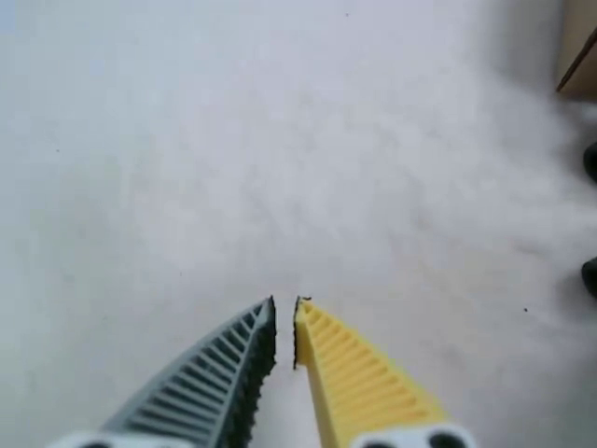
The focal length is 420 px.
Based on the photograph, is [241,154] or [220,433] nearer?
[220,433]

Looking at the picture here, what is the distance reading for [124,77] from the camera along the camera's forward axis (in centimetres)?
21.5

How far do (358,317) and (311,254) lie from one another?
1.22 inches

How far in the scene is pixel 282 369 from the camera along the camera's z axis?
0.159 metres

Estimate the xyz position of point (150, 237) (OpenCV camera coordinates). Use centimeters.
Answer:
(-6.5, 0.4, 18.4)

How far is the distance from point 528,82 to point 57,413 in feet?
0.784

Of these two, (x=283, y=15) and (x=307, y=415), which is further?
(x=283, y=15)

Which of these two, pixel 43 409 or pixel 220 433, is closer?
pixel 220 433

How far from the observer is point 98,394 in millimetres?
166

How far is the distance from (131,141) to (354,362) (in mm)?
155

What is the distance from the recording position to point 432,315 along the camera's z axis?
0.160 m

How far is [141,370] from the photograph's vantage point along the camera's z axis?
0.166 meters

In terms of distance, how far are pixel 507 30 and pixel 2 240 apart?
25.1cm

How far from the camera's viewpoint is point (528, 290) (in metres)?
0.159

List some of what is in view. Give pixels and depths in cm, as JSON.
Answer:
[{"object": "white table", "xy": [187, 140], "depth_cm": 19.7}]

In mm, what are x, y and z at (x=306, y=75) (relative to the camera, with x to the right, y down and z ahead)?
(3, -71, 197)

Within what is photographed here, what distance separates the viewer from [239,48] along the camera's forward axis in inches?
8.22

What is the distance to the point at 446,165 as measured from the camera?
0.584 feet
